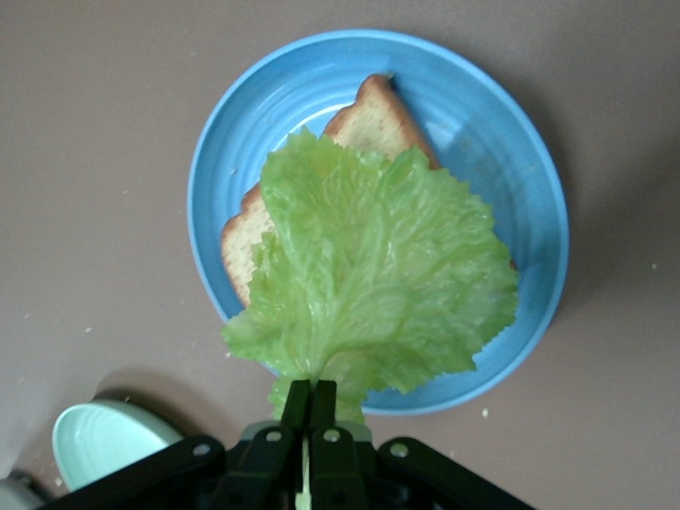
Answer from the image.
Q1. Where in the image can you see the lettuce? Write 'n/a' for anything that's not in the picture.
A1. (372, 266)

